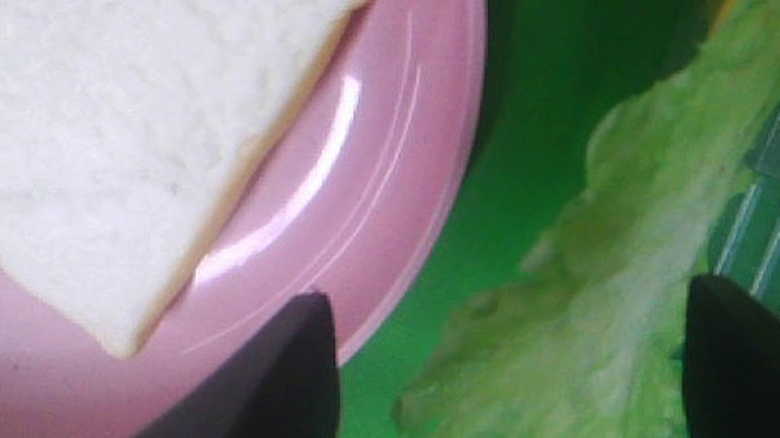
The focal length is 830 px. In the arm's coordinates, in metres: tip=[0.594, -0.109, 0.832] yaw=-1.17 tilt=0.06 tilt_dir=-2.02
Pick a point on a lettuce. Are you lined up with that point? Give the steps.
Lettuce: at (631, 309)
Going straight down, the gripper lands at: (499, 343)
Offset right in the picture ≈ 0.025 m
Offset up in the picture ≈ -0.011 m (measured parallel to the ground, though from here the point appears above the landing spot)
Picture right, in the arm's axes = (cos(yaw), sin(yaw)) = (cos(-1.17), sin(-1.17)) = (0.390, -0.921)
Picture up, in the arm's axes = (-sin(yaw), cos(yaw)) = (0.921, 0.390)
Move = offset right · picture right + offset up · picture up = 0.025 · (0.390, -0.921) + (-0.011) · (0.921, 0.390) = (0.000, -0.027) m
Goal = tip + move = (0.594, -0.109) + (0.000, -0.027) = (0.594, -0.136) m
Distance to move = √(0.000² + (-0.027)²) = 0.027 m
Lined up (within 0.02 m)? 0.027 ≥ 0.02, so no
